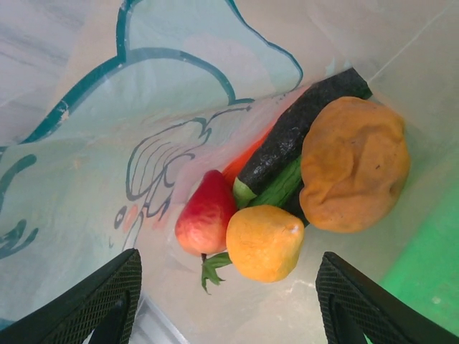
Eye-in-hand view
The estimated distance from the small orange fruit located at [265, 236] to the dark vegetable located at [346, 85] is 14.3 cm.
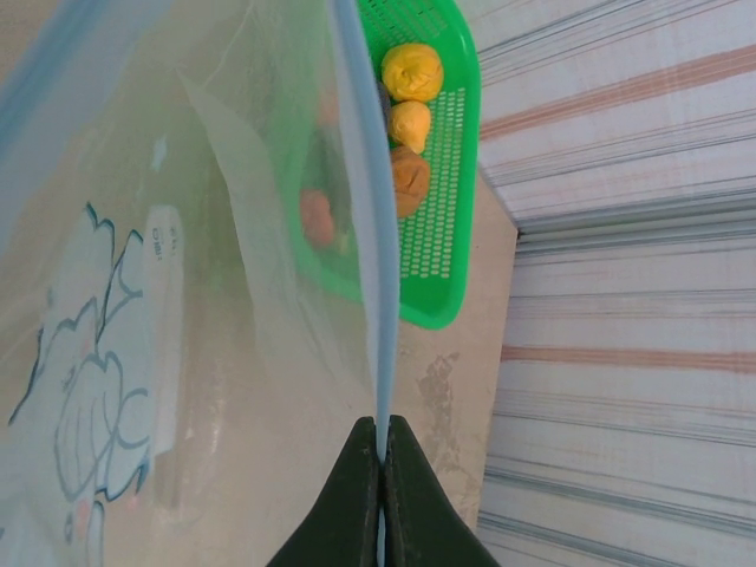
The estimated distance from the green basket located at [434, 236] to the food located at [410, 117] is 14.1 cm.
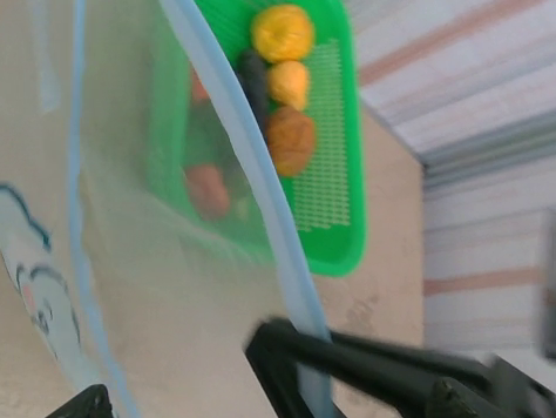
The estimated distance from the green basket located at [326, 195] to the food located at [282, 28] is 20.1 cm.
